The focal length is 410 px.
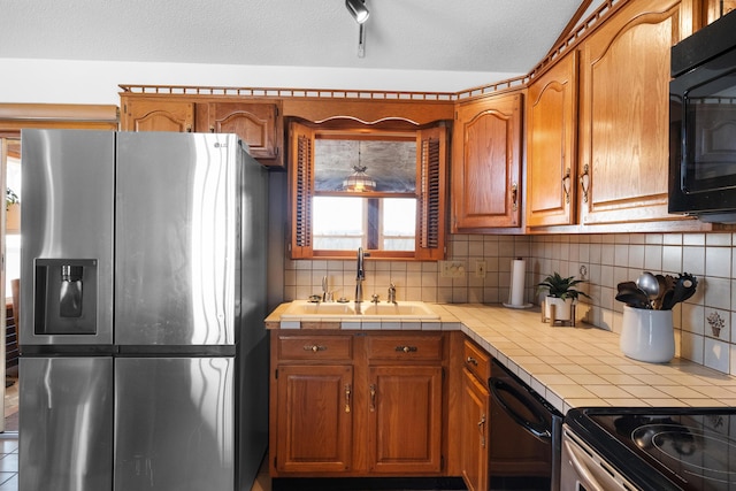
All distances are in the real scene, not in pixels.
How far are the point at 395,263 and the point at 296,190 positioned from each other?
2.52 feet

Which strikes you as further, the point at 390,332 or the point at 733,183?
the point at 390,332

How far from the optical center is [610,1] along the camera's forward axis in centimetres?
141

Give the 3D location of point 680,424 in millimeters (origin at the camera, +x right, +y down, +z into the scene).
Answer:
(725, 416, 943)

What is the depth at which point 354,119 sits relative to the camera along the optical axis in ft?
7.61

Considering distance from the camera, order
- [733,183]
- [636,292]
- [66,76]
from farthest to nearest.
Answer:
1. [66,76]
2. [636,292]
3. [733,183]

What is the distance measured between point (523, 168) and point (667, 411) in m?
1.30

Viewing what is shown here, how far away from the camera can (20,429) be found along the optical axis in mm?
1733

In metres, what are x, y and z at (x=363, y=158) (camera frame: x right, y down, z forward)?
(-0.03, -0.55, 2.55)

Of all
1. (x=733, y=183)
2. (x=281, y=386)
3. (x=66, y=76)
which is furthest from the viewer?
(x=66, y=76)

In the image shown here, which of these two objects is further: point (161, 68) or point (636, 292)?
point (161, 68)

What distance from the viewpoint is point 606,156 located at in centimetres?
139

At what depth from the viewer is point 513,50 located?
2.37 metres

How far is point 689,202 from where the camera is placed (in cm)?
94

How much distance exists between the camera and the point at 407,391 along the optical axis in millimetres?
2025

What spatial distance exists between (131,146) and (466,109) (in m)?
1.69

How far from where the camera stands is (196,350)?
177 centimetres

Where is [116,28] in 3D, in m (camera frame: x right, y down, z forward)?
(-1.37, -1.19, 2.22)

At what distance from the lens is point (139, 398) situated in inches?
69.1

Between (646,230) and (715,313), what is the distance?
1.45 feet

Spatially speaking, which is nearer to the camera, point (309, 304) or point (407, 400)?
point (407, 400)

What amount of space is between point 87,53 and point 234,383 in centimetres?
212

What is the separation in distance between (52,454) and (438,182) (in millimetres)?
2304
